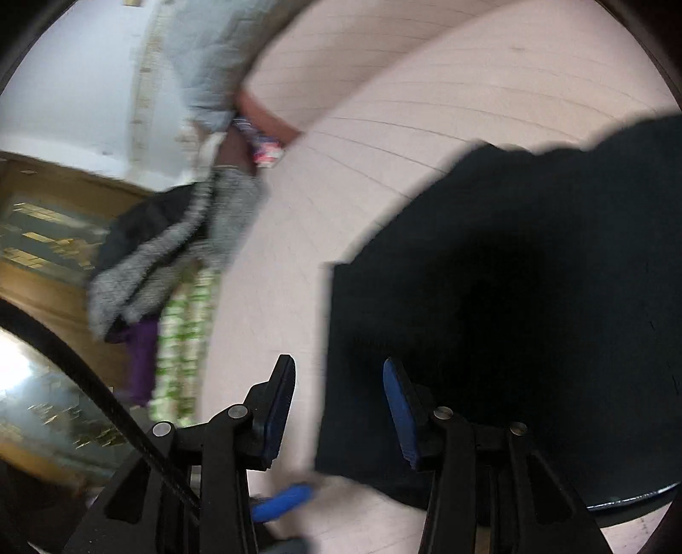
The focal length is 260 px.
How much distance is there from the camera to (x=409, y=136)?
21.3 centimetres

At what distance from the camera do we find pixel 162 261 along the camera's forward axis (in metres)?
0.518

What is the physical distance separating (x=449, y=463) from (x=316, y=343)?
20.0cm

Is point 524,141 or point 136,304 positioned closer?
point 524,141

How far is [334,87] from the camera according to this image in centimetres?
37.2

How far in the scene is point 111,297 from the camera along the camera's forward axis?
1.461 feet

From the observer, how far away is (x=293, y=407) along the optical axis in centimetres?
24.6

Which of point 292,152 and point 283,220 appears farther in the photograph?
point 292,152

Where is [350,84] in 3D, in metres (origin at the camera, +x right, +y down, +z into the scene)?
(0.023, -0.377, 0.359)

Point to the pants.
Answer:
(511, 298)

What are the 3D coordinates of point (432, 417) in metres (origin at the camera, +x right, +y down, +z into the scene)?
(0.030, 0.039, 0.072)

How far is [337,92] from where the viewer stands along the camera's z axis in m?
0.381

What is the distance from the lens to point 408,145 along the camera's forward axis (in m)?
0.212

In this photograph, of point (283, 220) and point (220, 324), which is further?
point (220, 324)

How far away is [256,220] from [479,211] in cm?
47.0

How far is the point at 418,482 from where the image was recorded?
119 millimetres

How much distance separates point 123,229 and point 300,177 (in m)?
0.466

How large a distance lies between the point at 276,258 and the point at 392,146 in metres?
0.224
